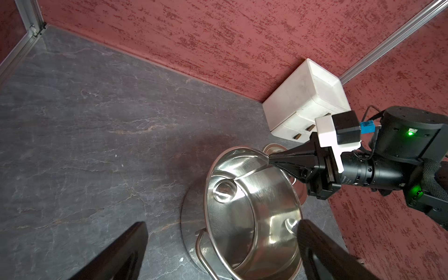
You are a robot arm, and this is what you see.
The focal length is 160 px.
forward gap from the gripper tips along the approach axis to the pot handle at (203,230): 11.2 centimeters
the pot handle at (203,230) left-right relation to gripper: left
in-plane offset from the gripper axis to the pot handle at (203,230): left: 3.3 centimeters and down: 16.5 centimeters
